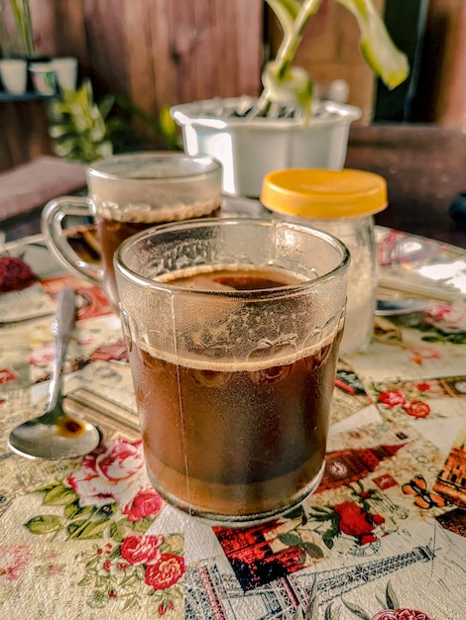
Q: With the glass rim at [232, 293] as zero, what's the depth of the yellow plastic lid at [324, 192]? Roughly is fine. Use a full sentence.
A: The front-to-back separation from the glass rim at [232, 293] back to the yellow plastic lid at [324, 192] is 0.11 m.
Q: Now find how far the spot at pixel [74, 376] is from the clear glass mug at [234, 360]. Roughly is fine. Use a full sentence.
A: In the real scene, the clear glass mug at [234, 360] and the spot at pixel [74, 376] are separated by 0.13 m, point to point.
Q: Quick one: depth of the glass jar? Roughly is fine. Use a full sentence.
A: The camera is separated from the glass jar by 0.39 m.
Q: distance camera the clear glass mug at [234, 360]
Roughly is fine. Use a full sentence.
A: The clear glass mug at [234, 360] lies at roughly 0.29 m from the camera.
Q: Straight-line distance, the spot at pixel [465, 312] to the yellow plastic lid at [324, 192]? Roughly is fine. Use a full sentence.
A: The 3D distance between the spot at pixel [465, 312] and the yellow plastic lid at [324, 192] comes to 0.11 m.
